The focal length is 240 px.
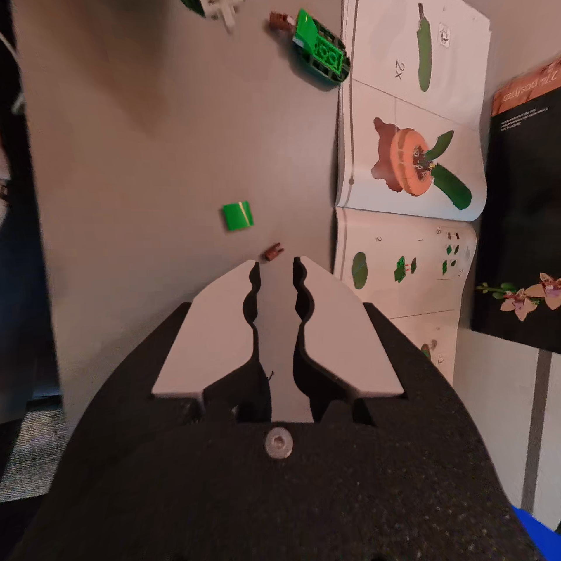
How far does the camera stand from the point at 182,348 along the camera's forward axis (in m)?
0.07

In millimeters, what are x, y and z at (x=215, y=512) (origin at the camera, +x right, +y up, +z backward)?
(-11, -40, -40)

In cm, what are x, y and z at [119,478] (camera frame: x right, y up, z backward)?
(-3.0, -3.7, -4.4)

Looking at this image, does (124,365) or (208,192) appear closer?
(124,365)

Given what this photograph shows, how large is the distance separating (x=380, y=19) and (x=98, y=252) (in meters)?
0.27

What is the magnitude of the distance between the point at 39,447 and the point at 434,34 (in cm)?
120.0

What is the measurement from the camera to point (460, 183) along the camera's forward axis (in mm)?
227

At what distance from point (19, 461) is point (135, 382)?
1052 mm

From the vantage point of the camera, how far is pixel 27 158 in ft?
0.49

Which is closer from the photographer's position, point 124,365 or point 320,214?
point 124,365

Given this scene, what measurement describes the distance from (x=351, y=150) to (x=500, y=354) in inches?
13.50

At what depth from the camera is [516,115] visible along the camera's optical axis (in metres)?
0.23

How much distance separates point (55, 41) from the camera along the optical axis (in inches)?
4.48

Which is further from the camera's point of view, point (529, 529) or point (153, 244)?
point (529, 529)

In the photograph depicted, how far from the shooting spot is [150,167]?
135 millimetres

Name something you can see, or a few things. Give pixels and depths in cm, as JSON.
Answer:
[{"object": "built green leaf assembly", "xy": [321, 51], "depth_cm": 16.7}, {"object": "bright green curved tile", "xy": [238, 216], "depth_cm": 15.2}, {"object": "open instruction booklet", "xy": [410, 152], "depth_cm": 20.5}]

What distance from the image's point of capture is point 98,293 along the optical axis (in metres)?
0.13

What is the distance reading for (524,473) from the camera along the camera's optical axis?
388mm
